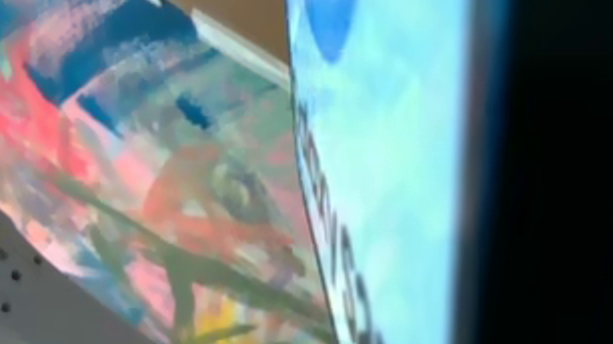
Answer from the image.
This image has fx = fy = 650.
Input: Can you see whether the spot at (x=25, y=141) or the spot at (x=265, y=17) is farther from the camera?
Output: the spot at (x=25, y=141)
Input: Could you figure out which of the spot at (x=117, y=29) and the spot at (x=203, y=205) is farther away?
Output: the spot at (x=203, y=205)
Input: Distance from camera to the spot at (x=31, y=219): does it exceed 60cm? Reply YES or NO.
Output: YES
